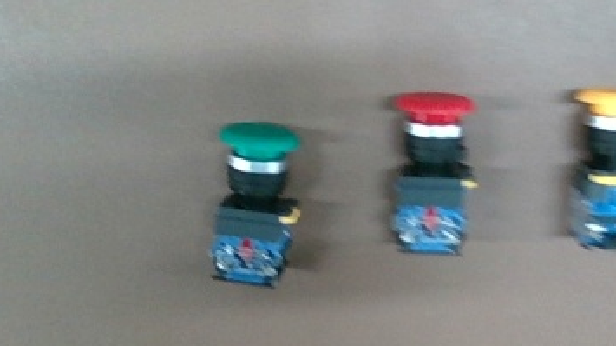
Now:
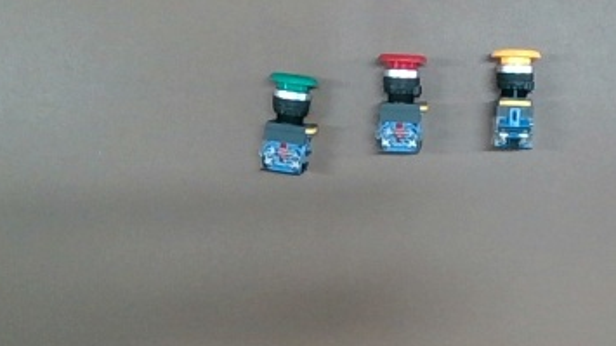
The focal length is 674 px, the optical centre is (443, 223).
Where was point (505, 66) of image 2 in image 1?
[600, 118]
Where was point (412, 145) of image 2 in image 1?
[450, 240]
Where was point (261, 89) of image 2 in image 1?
[208, 146]
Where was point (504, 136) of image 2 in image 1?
[595, 229]
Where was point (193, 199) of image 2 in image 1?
[113, 309]
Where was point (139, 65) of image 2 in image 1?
[11, 109]
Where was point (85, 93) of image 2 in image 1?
out of view
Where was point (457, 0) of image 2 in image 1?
[521, 4]
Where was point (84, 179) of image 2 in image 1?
out of view
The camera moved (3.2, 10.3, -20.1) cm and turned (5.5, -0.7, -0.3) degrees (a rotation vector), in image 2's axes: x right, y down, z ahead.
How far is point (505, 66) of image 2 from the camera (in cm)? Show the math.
In image 1: (600, 118)
Lens distortion: small
Corrected for the turn = (600, 118) rotated by (-5.5, 0.7, 0.3) degrees = (607, 184)
Disparity in y = 184 − 66 = 118 px
Pixels from centre = 184 − 223 = -39 px
Depth = (focal length × move down − pixels from centre × move ahead) ÷ disparity = (674 × 10.3 − (-39) × (-20.1)) ÷ 118 = (6942.2 − 783.9) ÷ 118 = 6158.3 ÷ 118 = 52.2 cm
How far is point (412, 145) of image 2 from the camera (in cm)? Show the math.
In image 1: (450, 240)
Lens distortion: small
Corrected for the turn = (450, 240) rotated by (-5.5, 0.7, 0.3) degrees = (458, 305)
Disparity in y = 305 − 145 = 160 px
Pixels from centre = 305 − 223 = 82 px
Depth = (focal length × move down − pixels from centre × move ahead) ÷ disparity = (674 × 10.3 − 82 × (-20.1)) ÷ 160 = (6942.2 − (-1648.2)) ÷ 160 = 8590.4 ÷ 160 = 53.7 cm
